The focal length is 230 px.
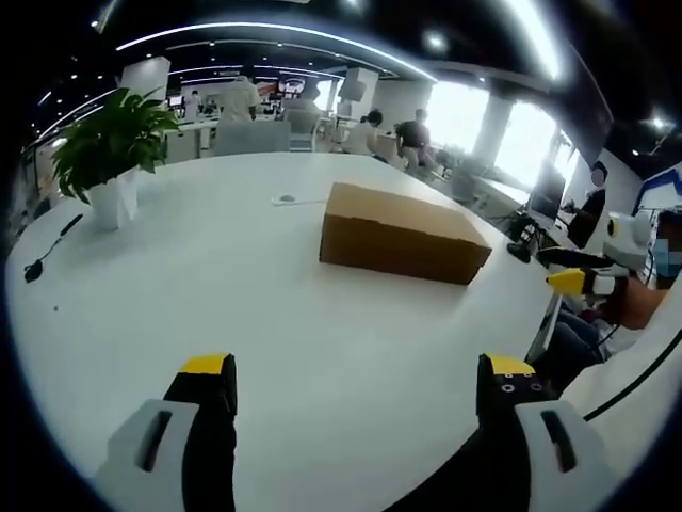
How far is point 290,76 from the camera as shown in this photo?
8.117 feet

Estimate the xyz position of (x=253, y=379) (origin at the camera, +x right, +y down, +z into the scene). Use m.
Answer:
(-0.106, 0.128, 0.200)

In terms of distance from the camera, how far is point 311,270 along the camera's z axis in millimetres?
360

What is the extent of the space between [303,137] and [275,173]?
202.0 cm

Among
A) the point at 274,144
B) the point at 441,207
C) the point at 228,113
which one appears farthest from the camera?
the point at 228,113

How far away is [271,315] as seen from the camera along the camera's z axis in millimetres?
275

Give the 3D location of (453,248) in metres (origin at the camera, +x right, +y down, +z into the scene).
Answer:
(0.171, -0.020, 0.355)

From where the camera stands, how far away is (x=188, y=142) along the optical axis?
1.896m

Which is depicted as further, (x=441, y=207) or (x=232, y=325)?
(x=441, y=207)

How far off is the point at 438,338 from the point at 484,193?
7.916 ft

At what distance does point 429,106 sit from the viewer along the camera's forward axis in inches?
172.46

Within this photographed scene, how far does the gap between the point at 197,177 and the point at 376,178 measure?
2.270ft

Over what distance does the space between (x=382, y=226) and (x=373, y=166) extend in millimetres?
842

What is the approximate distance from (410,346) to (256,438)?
8.67 inches

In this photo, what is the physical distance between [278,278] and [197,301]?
0.427ft

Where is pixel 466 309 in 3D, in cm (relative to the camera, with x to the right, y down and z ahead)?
(20.0, 8.8, 35.3)

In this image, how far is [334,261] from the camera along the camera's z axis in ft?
1.250

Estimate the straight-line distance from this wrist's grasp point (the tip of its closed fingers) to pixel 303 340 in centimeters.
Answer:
15.1

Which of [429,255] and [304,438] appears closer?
[304,438]

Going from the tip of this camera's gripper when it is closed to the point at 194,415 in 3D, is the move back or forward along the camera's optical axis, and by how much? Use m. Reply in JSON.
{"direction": "back", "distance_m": 0.074}

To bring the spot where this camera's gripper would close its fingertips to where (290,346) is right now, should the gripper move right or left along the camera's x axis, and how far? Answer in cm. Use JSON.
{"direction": "left", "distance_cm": 7.0}

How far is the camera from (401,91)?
4.870 m

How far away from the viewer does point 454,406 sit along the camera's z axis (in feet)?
0.686

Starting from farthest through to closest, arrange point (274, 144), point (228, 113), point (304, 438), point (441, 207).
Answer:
point (228, 113) > point (274, 144) > point (441, 207) > point (304, 438)

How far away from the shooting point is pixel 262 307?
28.1 centimetres

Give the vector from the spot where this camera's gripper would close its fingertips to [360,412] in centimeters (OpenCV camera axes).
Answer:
(1.1, 10.9, 7.2)

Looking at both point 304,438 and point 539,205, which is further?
point 539,205
